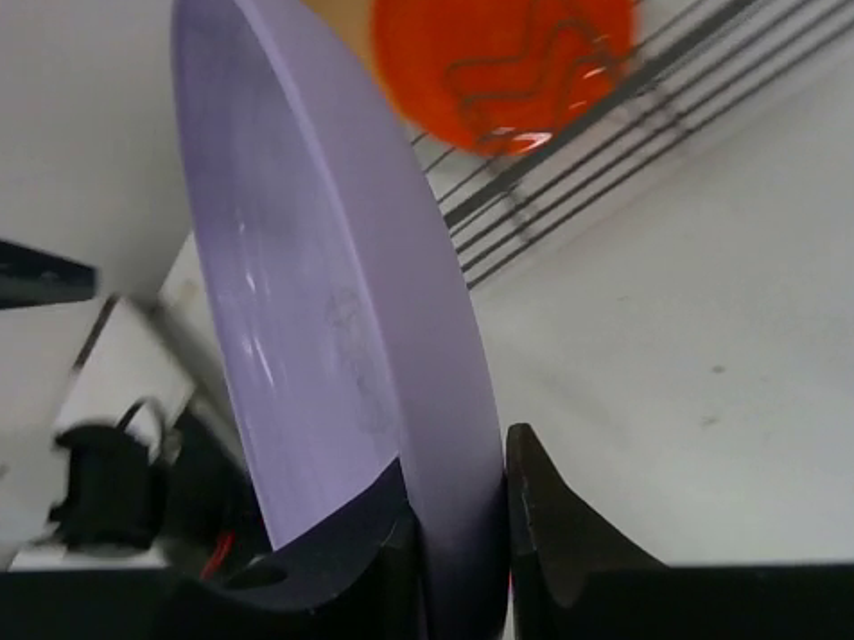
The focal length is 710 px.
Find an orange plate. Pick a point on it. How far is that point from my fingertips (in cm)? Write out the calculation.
Where the fingertips would meet: pixel (479, 439), depth ≈ 14.9 cm
Orange plate: pixel (497, 6), depth ≈ 38.8 cm
Ahead = object depth - fingertip depth = 38.8 - 14.9 = 23.9 cm
Right of the fingertips ≈ 0.2 cm
Down from the fingertips ≈ -20.7 cm
Distance = √(ahead² + right² + down²) = √(23.9² + 0.2² + (-20.7)²) = 31.6 cm
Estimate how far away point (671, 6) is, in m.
0.42
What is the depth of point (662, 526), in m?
0.36
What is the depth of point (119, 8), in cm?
63.6
